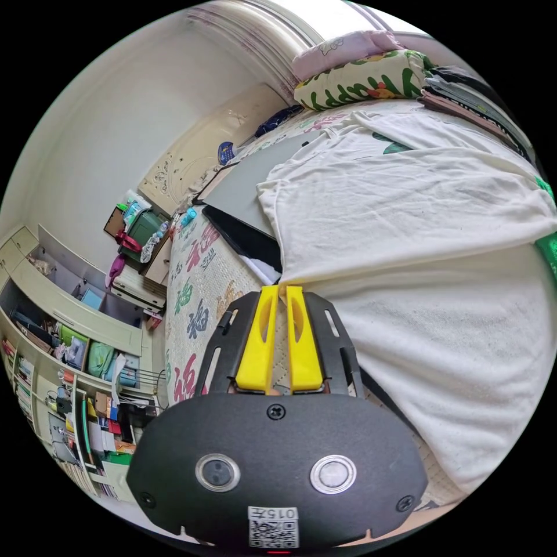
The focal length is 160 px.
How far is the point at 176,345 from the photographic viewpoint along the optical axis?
0.435m

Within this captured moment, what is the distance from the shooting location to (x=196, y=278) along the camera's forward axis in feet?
1.766

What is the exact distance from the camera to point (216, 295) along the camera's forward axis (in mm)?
398

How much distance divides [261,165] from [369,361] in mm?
957

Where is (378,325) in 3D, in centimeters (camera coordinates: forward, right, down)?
(15.5, 10.6, 4.5)

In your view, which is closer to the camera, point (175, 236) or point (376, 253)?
point (376, 253)

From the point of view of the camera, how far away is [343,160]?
33.2 centimetres

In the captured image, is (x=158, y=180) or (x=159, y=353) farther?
(x=159, y=353)

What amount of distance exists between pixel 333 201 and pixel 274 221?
0.138 m

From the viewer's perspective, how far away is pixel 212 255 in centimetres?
53.4

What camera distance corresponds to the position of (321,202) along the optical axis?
0.304 metres

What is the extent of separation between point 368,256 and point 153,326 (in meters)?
3.424

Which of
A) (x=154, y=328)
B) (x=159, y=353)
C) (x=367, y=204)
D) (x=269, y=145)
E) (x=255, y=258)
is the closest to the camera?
(x=367, y=204)

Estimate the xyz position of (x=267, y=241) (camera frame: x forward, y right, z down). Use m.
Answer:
(0.356, -0.030, -0.097)

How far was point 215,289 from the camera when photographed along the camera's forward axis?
41.2 centimetres

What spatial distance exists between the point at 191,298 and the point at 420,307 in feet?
1.910

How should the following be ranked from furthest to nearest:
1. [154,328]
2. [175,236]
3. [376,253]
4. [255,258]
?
[154,328]
[175,236]
[255,258]
[376,253]

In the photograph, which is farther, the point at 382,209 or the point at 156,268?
the point at 156,268

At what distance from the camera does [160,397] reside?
156.1 centimetres

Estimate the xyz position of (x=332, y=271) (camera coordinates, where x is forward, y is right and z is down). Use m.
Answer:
(0.210, 0.068, -0.017)

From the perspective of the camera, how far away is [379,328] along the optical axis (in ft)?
0.500

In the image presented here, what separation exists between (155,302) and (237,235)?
2660 mm

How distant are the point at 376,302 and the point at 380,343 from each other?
4.8 cm
